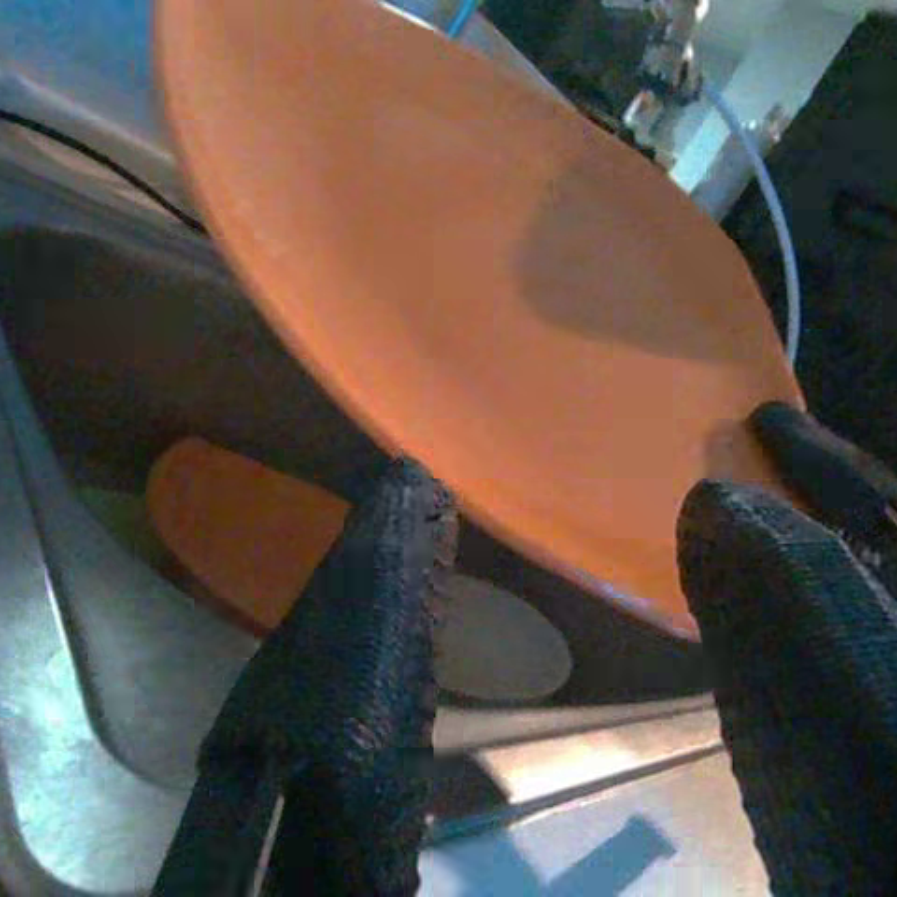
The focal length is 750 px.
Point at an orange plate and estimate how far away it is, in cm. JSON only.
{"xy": [496, 284], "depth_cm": 23.8}
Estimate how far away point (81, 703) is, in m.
0.144
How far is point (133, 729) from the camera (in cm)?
14.6
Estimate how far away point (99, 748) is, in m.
0.137
